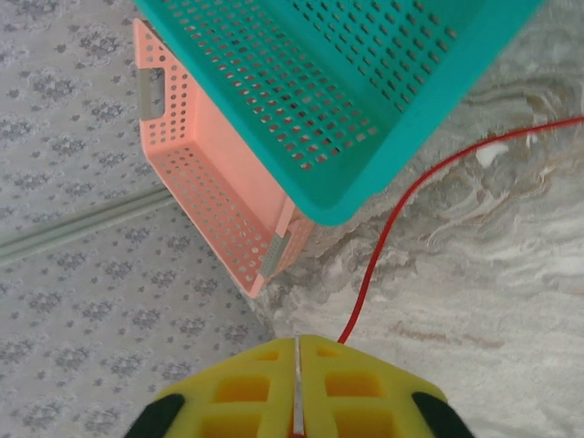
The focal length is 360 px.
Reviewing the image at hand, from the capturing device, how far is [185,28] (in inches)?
12.10

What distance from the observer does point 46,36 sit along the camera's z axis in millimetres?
425

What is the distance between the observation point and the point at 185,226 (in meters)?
0.805

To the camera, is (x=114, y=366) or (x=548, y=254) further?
(x=114, y=366)

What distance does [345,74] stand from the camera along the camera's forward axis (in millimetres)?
304

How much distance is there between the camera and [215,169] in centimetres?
55.1

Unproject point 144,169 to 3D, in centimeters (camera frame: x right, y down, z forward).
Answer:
(-30.6, -10.3, 73.1)

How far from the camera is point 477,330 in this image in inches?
12.20

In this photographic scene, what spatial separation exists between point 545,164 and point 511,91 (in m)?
0.051

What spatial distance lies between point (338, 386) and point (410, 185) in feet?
0.850

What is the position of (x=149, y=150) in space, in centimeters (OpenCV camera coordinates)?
(-21.8, -10.5, 53.8)

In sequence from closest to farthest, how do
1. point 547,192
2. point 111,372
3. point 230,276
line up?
point 547,192 < point 111,372 < point 230,276

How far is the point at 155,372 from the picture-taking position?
2.057 ft

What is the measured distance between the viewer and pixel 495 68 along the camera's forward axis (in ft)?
0.736

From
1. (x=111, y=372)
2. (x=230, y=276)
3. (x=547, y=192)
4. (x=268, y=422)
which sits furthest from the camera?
(x=230, y=276)

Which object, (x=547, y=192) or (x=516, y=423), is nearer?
(x=547, y=192)

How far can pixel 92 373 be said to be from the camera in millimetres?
597

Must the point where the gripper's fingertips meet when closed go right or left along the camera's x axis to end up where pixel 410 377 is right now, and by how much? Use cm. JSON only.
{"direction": "right", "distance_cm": 2.2}

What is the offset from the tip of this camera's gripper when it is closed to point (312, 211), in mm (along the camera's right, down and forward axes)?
(12, -41, 153)

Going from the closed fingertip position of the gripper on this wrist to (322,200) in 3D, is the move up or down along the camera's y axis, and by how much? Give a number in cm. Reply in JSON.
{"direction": "up", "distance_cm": 4.9}

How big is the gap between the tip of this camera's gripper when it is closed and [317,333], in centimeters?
45.3

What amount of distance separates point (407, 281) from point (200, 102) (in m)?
0.378

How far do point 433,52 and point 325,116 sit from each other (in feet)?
0.295

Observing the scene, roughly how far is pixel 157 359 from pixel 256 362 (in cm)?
65.1

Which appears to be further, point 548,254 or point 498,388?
point 498,388

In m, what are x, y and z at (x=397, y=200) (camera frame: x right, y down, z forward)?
(0.094, -0.017, 0.322)

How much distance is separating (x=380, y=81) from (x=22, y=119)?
0.490m
